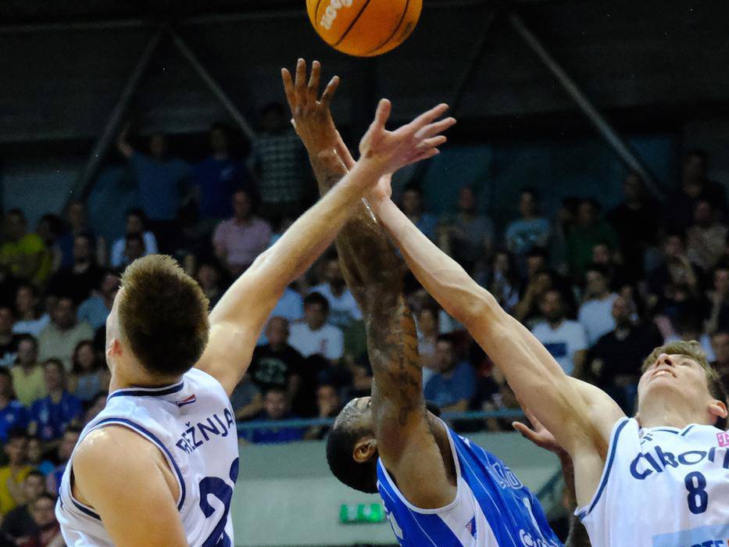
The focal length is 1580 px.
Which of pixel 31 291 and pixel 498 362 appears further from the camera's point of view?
pixel 31 291

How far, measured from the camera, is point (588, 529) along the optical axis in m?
5.23

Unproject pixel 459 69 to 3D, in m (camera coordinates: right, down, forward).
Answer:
(1.20, -2.57, 19.99)

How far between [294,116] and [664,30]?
14131 mm

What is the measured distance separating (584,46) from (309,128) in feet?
46.1

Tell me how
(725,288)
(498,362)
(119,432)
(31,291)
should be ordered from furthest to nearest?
(31,291) → (725,288) → (498,362) → (119,432)

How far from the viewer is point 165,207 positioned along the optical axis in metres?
18.8

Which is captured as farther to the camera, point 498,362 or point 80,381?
point 80,381

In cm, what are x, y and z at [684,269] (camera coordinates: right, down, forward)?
(309, -3, 1529)

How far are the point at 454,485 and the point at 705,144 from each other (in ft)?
46.5

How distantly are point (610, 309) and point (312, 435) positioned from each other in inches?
124

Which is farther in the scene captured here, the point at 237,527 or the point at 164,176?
the point at 164,176

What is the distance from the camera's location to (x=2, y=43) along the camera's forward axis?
2118 centimetres

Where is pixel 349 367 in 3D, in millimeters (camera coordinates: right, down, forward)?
(-144, 914, 15321)

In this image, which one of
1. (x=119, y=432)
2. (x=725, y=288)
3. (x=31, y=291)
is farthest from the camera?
(x=31, y=291)

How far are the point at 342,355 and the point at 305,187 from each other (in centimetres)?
341

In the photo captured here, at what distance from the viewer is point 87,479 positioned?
422cm

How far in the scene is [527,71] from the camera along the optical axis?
64.9 feet

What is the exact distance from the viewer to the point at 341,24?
6.76m

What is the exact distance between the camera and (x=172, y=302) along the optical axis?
4346mm

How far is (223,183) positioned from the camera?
18.6 metres

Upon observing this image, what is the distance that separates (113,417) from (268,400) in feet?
35.9

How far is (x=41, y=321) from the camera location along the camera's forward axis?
1720 cm
